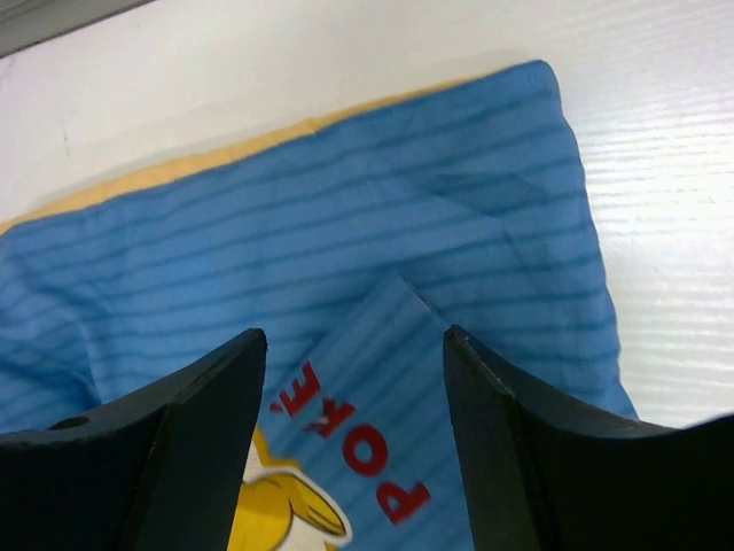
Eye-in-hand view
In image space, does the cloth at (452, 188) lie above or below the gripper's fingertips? above
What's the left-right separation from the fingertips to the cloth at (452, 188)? right: 3.7 centimeters
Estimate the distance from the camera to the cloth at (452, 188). around 17.2 centimeters
